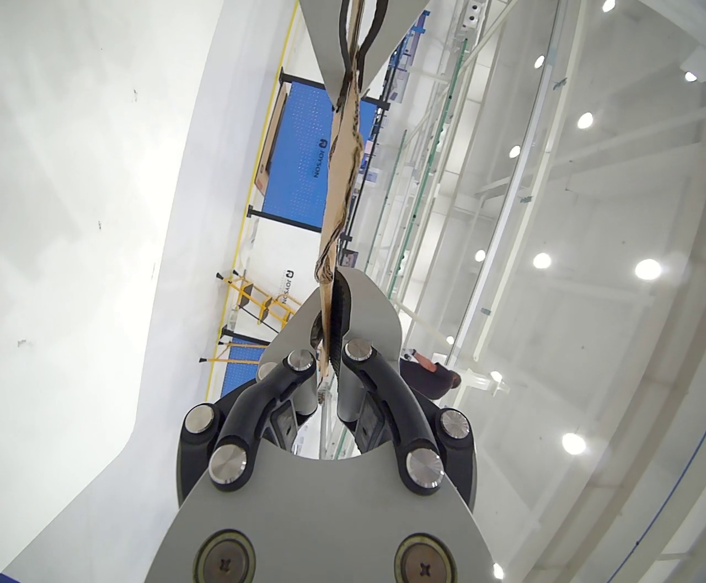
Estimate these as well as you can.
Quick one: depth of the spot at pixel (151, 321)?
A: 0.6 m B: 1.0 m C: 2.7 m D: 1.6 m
D
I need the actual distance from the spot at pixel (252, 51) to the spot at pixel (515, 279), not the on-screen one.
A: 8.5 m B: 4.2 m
B
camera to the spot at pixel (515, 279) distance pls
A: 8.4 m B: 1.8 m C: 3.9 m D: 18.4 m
C
